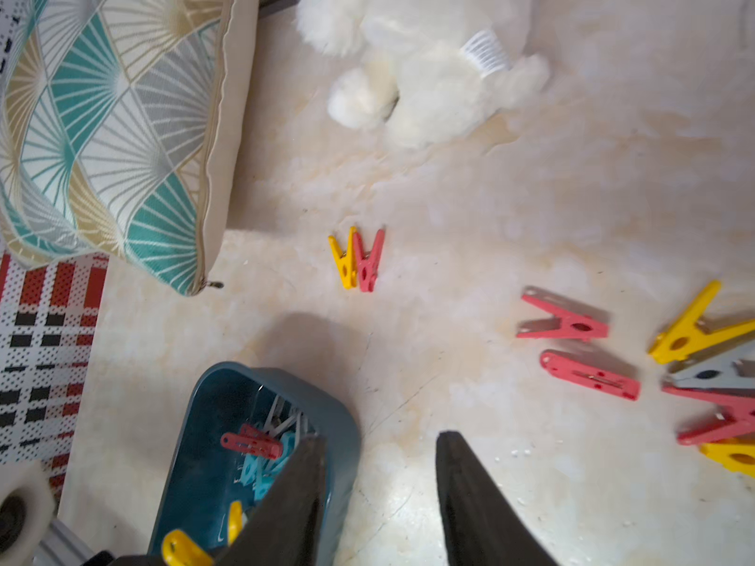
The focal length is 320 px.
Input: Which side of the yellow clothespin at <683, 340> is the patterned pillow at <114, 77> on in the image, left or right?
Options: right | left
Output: left
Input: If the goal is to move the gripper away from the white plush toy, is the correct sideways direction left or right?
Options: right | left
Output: left
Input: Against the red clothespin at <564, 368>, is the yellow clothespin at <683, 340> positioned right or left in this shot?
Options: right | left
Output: right
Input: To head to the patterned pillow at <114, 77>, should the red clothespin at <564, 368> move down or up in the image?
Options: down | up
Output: up
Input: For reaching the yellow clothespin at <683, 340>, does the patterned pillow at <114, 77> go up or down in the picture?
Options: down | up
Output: down
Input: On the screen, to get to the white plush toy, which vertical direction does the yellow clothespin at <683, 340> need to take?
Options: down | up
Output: up
